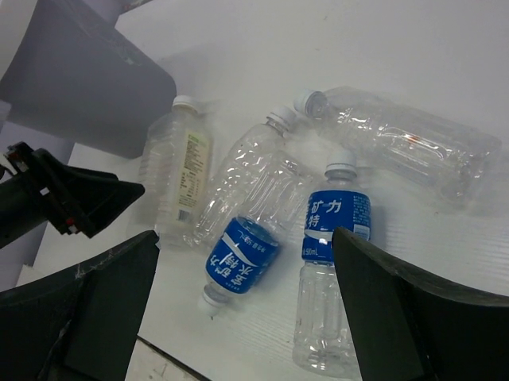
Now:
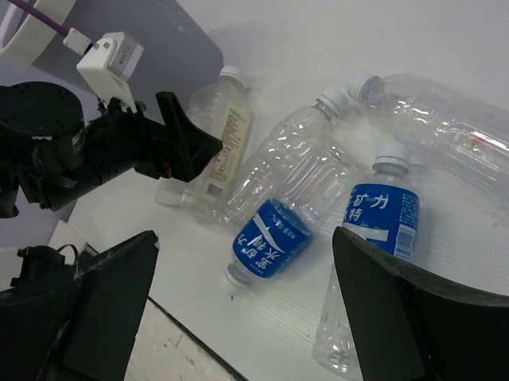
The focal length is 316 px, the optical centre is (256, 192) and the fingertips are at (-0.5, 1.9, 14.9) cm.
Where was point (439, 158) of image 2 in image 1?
[380, 160]
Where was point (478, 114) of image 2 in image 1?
[406, 119]
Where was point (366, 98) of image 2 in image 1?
[311, 112]
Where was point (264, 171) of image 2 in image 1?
[227, 190]
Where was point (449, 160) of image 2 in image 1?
[389, 161]
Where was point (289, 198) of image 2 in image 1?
[253, 214]
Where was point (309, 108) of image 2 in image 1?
[261, 126]
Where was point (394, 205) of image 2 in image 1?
[347, 207]
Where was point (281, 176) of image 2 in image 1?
[243, 193]
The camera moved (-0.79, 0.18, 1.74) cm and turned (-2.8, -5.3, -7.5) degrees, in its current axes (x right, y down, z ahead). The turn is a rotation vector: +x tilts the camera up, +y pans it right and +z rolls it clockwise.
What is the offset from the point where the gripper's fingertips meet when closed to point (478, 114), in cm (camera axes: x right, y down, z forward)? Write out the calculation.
In image 1: (406, 119)
Lens distortion: small, but there's too little parallax to triangulate reliably
Estimated depth ≈ 24.3 cm
Right of the camera ≈ 17.4 cm
Down from the camera ≈ -6.1 cm
From the fingertips = (right, down, depth) − fingertips = (17.4, -6.1, 24.3) − (-0.5, 1.9, 14.9) = (17.9, -8.0, 9.4) cm
If I closed now, would that point be between the fingertips? no
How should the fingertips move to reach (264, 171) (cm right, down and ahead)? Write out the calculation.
In image 1: (227, 190)
Lens distortion: small
Without the rotation = (227, 190) rotated by (2.8, 5.3, 7.5) degrees = (258, 173)
Disparity in x = 258 − 264 = -6 px, too small to triangulate
Estimated depth ≈ 38.2 cm
Right of the camera = (x − centre x) × depth ÷ focal length = (264 − 256) × 38.2 ÷ 316 = 1.0 cm
Down from the camera = (y − centre y) × depth ÷ focal length = (171 − 192) × 38.2 ÷ 316 = -2.5 cm
From the fingertips = (right, down, depth) − fingertips = (1.0, -2.5, 38.2) − (-0.5, 1.9, 14.9) = (1.5, -4.4, 23.3) cm
If I closed now, would that point be between the fingertips? no
